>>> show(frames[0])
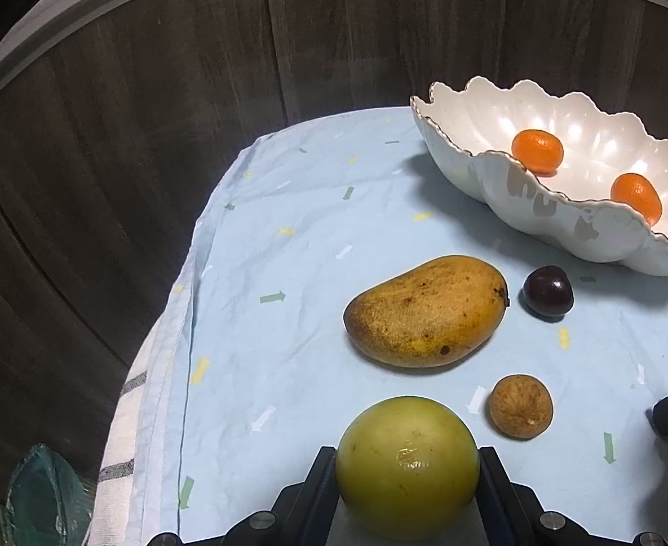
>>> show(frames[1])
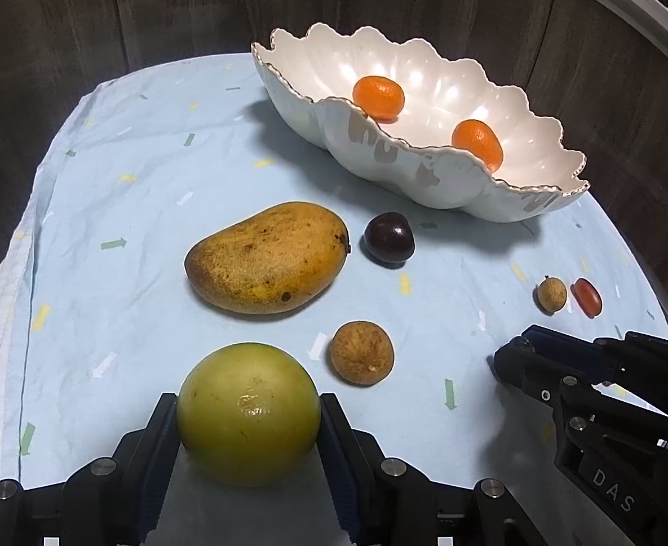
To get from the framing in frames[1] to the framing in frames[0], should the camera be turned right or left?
Left
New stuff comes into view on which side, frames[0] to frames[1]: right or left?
Right
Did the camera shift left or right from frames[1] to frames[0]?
Left
